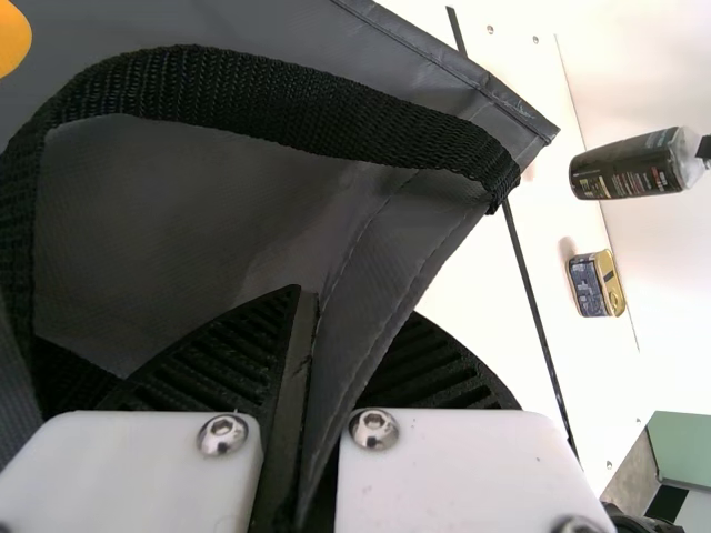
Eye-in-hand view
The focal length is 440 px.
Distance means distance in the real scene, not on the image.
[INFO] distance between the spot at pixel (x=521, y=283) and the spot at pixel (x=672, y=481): 2.371 meters
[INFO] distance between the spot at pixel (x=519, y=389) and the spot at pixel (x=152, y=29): 0.525 meters
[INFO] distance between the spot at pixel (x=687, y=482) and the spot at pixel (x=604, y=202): 2.163 meters
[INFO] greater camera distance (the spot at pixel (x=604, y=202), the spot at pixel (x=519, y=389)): The spot at pixel (x=604, y=202)
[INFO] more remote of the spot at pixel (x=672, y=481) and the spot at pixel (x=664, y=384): The spot at pixel (x=672, y=481)
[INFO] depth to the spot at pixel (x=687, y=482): 2.121 meters
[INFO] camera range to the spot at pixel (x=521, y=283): 0.578 meters
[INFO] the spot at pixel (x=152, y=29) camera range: 0.244 meters
